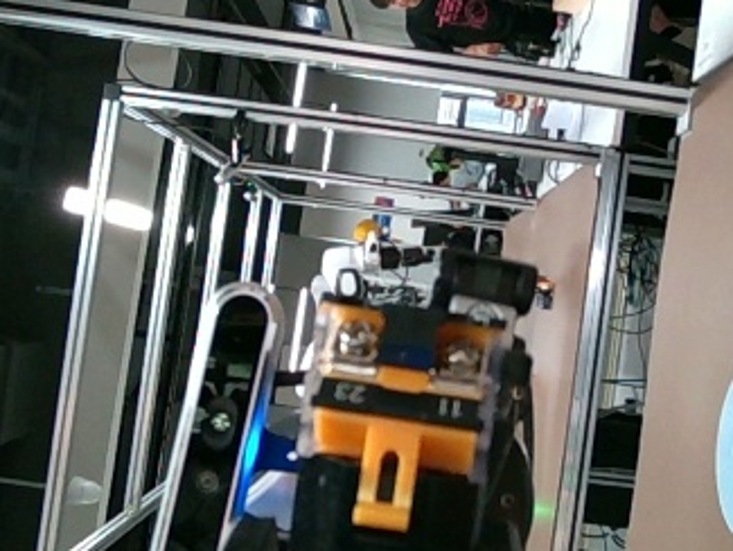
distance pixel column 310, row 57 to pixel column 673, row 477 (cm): 84.4
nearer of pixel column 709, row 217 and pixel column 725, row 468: pixel column 725, row 468
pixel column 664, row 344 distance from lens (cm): 131.3
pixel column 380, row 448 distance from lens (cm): 13.6
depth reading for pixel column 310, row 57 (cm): 141.1
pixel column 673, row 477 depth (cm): 117.3
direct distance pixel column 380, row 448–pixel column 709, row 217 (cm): 113.6
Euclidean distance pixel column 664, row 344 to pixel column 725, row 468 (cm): 41.2
